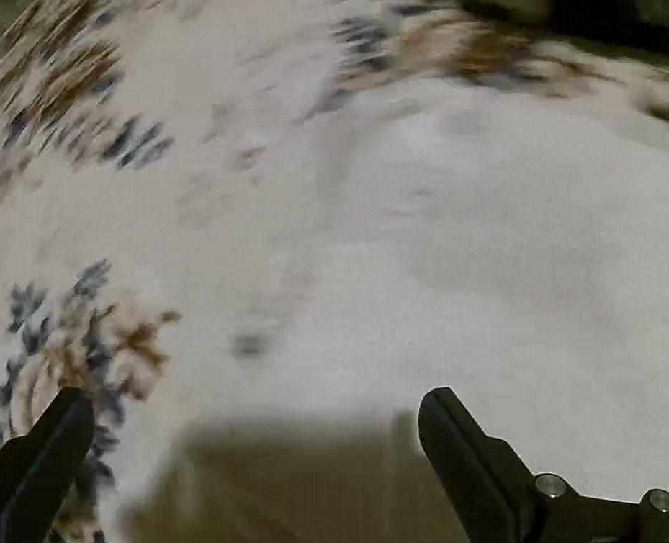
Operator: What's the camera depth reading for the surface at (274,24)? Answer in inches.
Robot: 16.2in
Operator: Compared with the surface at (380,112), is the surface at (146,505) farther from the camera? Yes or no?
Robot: No
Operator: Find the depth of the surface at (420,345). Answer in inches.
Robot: 8.7in
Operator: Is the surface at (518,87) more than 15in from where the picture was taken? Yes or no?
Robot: No
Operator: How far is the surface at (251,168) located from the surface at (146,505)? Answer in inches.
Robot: 9.8in
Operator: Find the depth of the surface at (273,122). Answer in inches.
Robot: 13.4in
